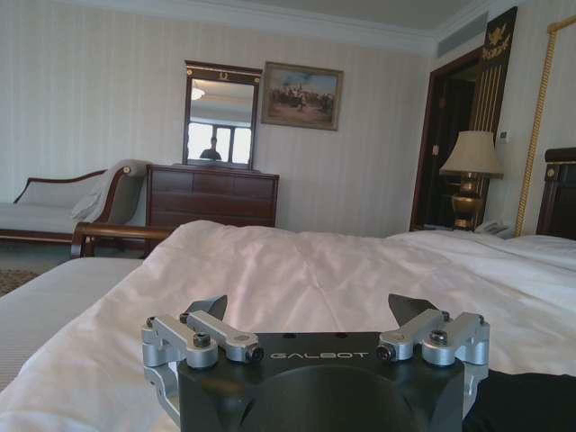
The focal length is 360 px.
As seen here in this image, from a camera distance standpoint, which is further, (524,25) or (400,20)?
(400,20)

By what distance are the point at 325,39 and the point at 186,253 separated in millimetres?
3273

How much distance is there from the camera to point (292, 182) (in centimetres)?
378.5

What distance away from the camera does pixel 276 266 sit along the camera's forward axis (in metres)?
1.044

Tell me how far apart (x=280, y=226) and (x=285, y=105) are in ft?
4.129

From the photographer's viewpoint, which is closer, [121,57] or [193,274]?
[193,274]

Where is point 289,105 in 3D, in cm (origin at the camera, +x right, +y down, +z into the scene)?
(-0.4, -118.5, 365.9)

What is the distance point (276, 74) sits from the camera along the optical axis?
3598 mm

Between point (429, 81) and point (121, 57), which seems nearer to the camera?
point (121, 57)

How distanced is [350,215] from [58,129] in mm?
3056

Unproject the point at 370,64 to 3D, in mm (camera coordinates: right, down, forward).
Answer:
(847, -1645, 3722)

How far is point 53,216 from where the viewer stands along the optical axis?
286.8 cm

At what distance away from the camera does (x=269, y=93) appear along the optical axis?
3.614m

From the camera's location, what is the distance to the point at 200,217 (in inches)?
126.36

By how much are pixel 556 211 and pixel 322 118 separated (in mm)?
2282

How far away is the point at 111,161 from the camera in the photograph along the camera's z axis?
3.506m

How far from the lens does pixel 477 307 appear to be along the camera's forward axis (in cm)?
86.9

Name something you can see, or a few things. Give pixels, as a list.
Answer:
- clothes (531, 400)
